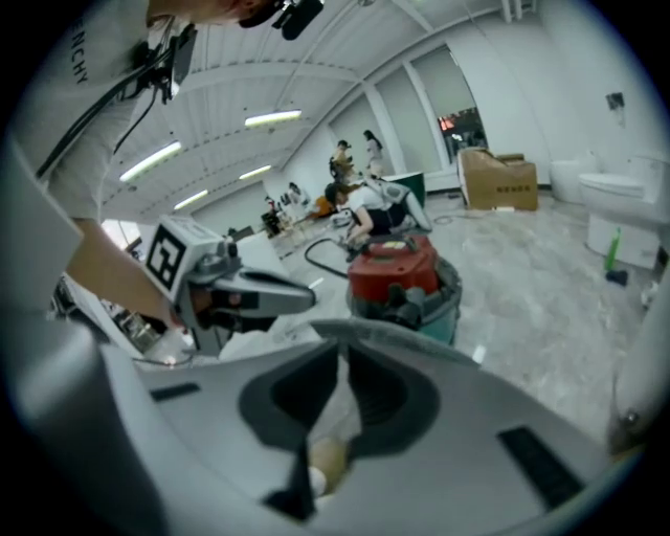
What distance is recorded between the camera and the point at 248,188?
606.2 centimetres

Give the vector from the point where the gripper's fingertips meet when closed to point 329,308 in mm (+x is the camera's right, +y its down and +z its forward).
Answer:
(-57, 230, 870)

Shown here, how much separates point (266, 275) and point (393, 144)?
370.5 cm

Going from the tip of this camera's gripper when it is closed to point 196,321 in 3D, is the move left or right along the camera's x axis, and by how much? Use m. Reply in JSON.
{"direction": "left", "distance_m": 0.125}

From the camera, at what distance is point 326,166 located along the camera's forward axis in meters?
4.461

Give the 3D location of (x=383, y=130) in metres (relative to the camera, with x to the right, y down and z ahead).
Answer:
(0.910, -2.740, 2.602)

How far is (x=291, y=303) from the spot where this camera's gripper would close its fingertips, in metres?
0.058

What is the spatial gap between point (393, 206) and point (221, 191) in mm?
7268

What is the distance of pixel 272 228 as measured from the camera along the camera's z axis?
6669 mm

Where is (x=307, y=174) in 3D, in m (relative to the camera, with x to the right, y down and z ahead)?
(-1.206, -3.372, 5.414)

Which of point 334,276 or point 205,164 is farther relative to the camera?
point 205,164

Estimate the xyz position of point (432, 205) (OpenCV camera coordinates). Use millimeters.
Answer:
(1409, -875, 2095)

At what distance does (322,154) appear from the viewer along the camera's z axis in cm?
424.4

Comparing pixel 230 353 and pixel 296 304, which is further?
pixel 230 353

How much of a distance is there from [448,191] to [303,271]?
2923 mm

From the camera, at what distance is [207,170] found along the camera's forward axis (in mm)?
3421

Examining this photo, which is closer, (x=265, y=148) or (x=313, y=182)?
(x=265, y=148)

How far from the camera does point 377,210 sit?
4.456 ft

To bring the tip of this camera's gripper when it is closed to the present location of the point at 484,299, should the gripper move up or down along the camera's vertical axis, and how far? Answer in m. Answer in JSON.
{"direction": "down", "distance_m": 0.115}

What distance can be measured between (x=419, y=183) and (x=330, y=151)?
10.933 ft

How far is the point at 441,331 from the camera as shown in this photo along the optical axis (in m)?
0.330

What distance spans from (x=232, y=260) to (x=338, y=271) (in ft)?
3.966

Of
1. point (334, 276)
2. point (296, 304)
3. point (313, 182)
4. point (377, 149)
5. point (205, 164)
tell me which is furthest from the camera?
point (313, 182)

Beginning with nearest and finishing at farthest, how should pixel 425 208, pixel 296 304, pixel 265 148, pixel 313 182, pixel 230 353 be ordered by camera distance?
1. pixel 296 304
2. pixel 230 353
3. pixel 425 208
4. pixel 265 148
5. pixel 313 182

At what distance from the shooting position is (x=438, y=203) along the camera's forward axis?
2092mm

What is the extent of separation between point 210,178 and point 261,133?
2542 millimetres

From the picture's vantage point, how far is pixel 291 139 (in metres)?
4.343
